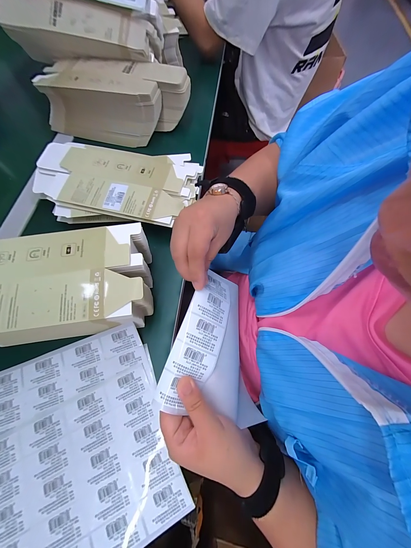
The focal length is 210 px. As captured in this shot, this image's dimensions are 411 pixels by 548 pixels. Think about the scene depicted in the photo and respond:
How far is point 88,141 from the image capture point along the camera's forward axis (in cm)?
46.9

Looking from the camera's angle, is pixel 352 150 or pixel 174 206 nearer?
pixel 352 150

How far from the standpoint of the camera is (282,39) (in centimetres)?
56.8

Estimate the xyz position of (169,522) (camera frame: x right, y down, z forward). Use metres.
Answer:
(-0.039, 0.267, 0.222)

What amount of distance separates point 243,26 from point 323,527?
0.89m

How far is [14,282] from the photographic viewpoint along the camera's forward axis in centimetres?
24.1

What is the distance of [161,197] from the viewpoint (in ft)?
1.13

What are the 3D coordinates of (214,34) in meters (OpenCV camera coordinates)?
(0.022, -0.608, 0.526)

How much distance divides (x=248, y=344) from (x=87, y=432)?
0.23 m

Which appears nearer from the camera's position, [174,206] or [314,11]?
[174,206]

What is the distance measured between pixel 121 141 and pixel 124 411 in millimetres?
506

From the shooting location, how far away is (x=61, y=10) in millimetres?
381

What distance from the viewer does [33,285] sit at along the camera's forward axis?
0.789 feet

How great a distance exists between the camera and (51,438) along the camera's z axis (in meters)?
0.25

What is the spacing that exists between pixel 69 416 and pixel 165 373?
0.499 ft

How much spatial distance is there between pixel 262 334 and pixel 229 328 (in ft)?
0.14

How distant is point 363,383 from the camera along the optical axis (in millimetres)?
140

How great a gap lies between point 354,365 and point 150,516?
268 mm

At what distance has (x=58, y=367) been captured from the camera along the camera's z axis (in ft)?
0.91

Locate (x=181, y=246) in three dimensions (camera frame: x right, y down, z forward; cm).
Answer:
(-2.5, -2.8, 21.4)

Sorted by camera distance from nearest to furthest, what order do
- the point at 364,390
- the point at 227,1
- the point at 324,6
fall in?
the point at 364,390
the point at 227,1
the point at 324,6

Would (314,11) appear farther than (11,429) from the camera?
Yes

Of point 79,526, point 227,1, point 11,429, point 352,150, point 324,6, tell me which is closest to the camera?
point 352,150
